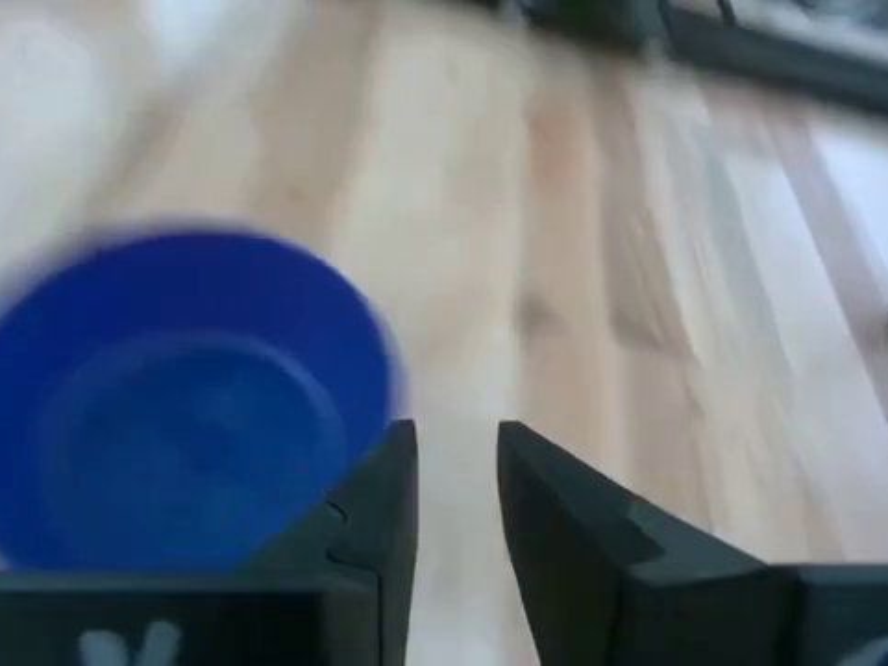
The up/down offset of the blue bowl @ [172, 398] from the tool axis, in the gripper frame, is 34 millimetres down.
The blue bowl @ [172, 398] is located 126 millimetres from the end effector's fingertips.
